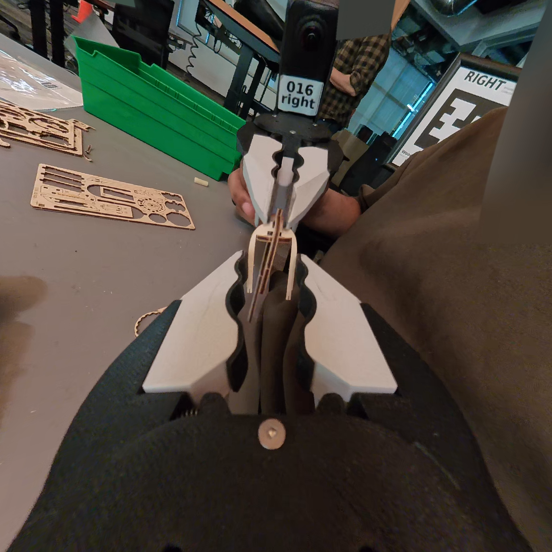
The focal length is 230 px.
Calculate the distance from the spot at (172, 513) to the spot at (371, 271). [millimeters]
247
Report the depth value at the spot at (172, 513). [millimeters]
40
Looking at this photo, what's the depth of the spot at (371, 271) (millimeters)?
250
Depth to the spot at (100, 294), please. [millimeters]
205
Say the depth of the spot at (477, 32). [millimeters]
2825
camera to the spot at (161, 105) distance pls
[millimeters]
411
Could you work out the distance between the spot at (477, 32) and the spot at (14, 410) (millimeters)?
4828
